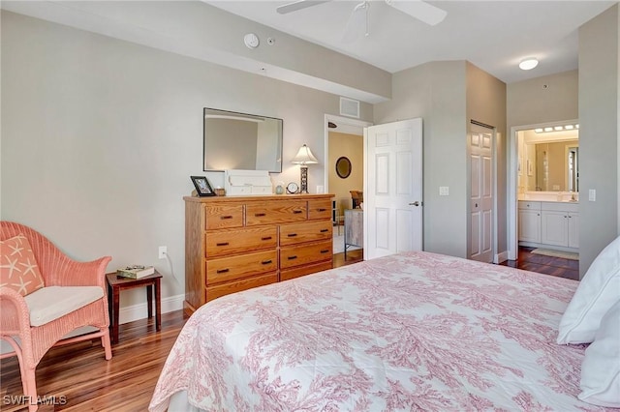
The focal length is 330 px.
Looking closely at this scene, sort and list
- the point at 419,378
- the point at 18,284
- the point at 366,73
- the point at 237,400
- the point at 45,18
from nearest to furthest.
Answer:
the point at 419,378, the point at 237,400, the point at 18,284, the point at 45,18, the point at 366,73

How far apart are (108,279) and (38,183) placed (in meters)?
0.87

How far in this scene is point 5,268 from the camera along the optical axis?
1.95 m

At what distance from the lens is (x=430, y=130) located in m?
4.16

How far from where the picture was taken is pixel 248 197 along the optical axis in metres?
2.95

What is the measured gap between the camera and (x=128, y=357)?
2.24 m

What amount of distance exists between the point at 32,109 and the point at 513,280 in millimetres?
3362

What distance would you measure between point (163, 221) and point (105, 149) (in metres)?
0.77

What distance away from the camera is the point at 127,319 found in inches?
110

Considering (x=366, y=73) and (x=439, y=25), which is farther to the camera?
(x=366, y=73)

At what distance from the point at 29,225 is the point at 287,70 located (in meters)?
2.56

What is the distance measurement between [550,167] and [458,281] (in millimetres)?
6041

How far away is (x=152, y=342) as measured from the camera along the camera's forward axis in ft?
8.04

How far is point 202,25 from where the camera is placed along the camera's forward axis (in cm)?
274

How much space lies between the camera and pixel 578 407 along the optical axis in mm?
751

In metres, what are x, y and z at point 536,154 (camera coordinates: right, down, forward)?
(4.47, -1.02, 6.43)

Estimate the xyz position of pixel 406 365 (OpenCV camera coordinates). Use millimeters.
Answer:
(280, 463, 945)

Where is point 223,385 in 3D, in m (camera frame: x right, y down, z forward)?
(-0.31, 0.64, 1.17)

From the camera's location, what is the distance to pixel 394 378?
34.7 inches

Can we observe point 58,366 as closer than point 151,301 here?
Yes

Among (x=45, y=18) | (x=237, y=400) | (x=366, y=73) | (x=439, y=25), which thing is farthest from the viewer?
(x=366, y=73)

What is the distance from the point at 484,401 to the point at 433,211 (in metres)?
3.63

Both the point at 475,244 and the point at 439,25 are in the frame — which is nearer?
the point at 439,25
